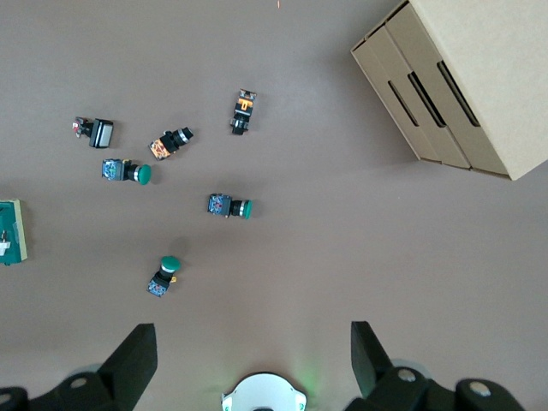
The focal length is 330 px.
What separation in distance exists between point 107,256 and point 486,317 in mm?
818

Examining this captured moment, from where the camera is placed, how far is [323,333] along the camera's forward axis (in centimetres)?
71.9

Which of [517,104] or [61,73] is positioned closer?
[517,104]

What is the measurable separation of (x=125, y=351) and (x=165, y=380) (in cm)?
72.3

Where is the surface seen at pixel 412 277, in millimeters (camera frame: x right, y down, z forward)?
(287, 149, 695)

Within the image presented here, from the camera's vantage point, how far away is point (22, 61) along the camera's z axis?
1.885 ft

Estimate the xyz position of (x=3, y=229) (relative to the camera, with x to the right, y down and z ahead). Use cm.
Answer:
(-50.0, 4.2, 60.3)

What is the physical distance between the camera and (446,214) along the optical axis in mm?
664

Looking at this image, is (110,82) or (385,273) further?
(385,273)

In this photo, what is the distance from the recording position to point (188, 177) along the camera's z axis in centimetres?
63.1

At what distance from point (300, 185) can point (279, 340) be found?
34.4cm

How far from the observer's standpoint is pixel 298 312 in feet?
2.315

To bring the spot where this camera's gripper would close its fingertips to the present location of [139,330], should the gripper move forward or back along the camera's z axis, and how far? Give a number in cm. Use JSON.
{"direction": "back", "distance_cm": 2.4}

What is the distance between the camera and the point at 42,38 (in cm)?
56.7

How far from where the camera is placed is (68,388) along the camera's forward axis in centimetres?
10.1

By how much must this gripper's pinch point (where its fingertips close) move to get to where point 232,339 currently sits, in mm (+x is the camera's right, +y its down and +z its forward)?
(-84, 228, 552)

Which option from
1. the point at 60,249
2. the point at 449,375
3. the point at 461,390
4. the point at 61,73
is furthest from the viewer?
the point at 449,375

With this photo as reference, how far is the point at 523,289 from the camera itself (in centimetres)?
71.0

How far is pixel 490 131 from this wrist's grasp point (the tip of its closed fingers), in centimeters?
36.1

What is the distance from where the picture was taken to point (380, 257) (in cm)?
68.1

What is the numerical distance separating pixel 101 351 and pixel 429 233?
0.740 metres

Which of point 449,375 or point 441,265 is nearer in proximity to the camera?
point 441,265

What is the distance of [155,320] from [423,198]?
1.995 ft

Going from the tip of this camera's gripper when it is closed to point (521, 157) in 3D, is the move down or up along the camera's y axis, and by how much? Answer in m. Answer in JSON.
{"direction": "up", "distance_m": 0.116}

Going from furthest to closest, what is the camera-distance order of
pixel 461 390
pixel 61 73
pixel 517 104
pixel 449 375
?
pixel 449 375
pixel 61 73
pixel 517 104
pixel 461 390

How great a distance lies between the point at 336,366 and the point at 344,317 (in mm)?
123

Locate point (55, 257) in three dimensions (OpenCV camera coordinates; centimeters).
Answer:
(-44.4, 10.1, 66.0)
